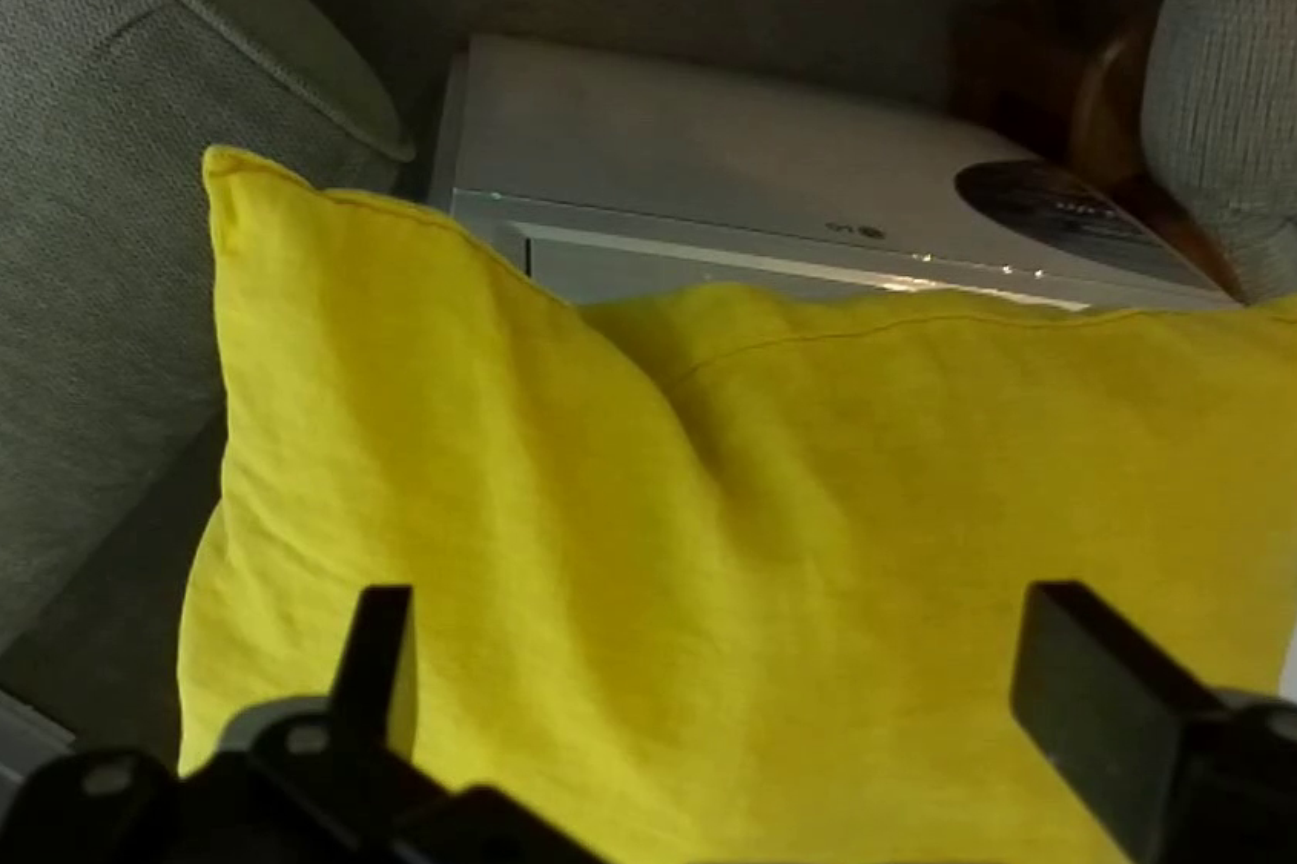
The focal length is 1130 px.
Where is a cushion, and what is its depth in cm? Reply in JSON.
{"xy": [826, 533], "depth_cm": 31.7}
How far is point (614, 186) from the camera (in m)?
0.617
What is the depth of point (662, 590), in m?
0.315
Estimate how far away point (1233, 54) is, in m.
0.747
